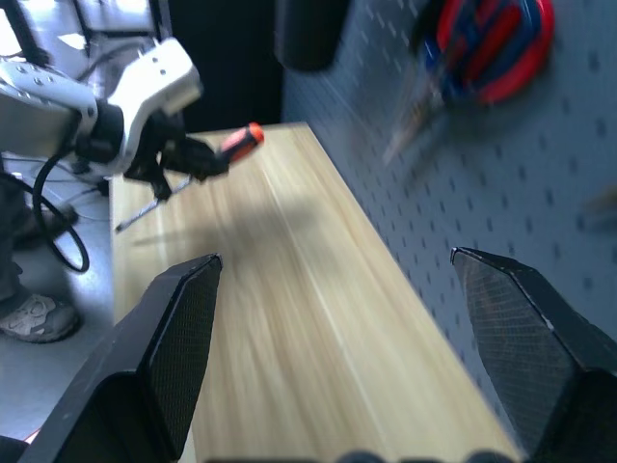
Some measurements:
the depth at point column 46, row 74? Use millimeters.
That's 274 millimeters.
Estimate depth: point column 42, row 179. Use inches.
The depth is 11.9 inches.
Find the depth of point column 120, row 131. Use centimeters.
Around 30.7 centimeters.
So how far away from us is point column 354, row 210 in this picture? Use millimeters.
The depth is 485 millimeters.
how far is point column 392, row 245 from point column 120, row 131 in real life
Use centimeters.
My estimate is 29.5 centimeters.
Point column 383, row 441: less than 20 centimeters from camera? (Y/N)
N
